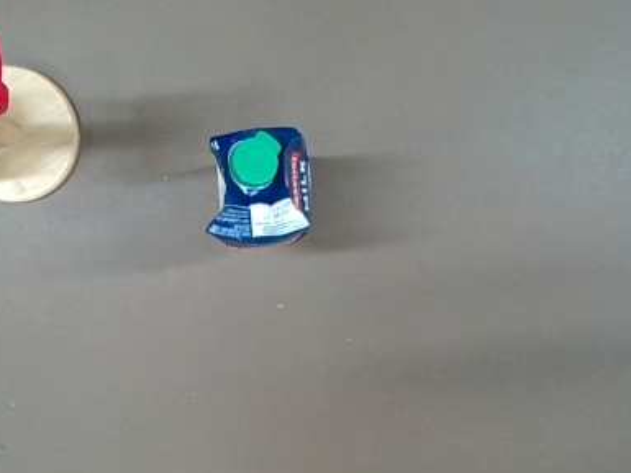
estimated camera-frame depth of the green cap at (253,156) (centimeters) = 41.2
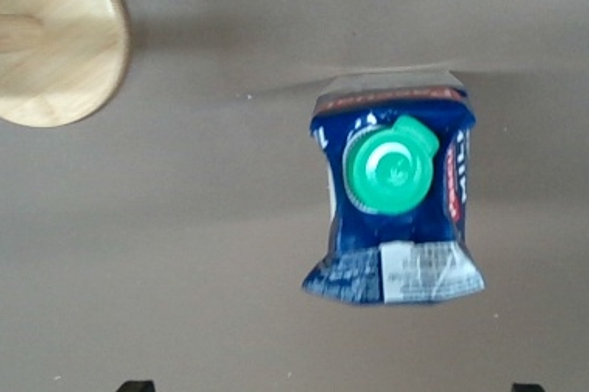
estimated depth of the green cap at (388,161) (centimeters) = 21.3
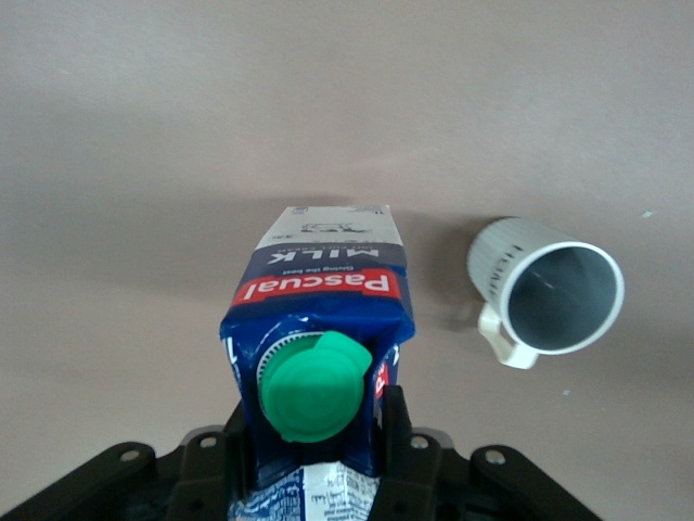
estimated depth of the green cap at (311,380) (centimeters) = 12.0
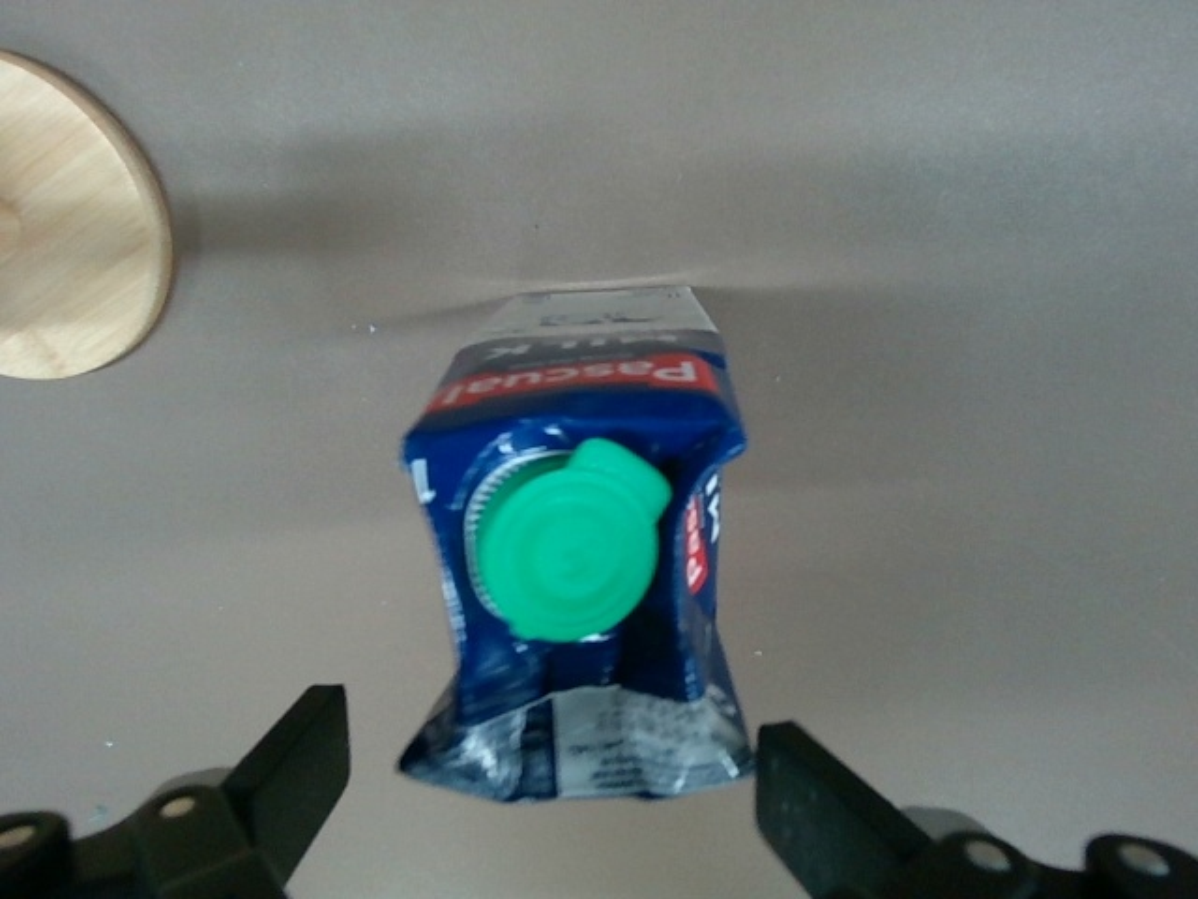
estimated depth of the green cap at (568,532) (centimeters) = 11.9
